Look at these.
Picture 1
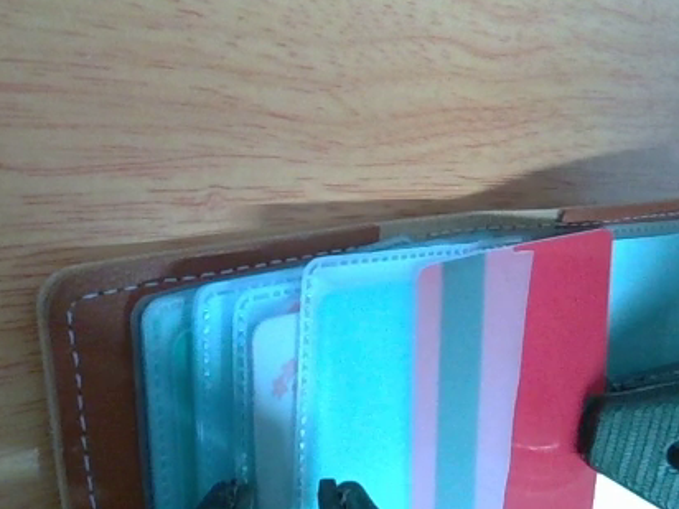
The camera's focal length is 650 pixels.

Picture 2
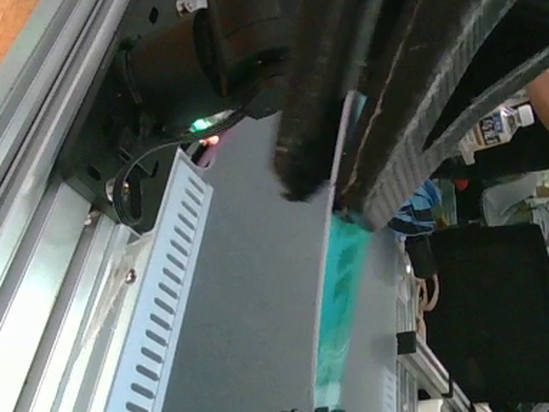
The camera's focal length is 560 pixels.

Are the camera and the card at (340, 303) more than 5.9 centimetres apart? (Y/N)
Y

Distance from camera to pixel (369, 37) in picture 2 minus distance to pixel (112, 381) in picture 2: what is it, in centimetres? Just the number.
-21.6

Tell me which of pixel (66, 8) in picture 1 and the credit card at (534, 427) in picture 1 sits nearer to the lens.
pixel (66, 8) in picture 1

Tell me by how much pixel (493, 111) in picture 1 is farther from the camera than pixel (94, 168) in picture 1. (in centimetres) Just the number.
4.9

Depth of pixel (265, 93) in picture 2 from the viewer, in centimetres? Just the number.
30.6

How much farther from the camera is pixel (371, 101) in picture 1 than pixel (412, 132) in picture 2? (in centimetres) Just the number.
2.5

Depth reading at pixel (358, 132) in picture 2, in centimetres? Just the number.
8.5

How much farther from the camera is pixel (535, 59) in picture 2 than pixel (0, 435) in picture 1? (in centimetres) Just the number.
2.8

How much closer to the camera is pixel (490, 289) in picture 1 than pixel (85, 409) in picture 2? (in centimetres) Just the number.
16.8

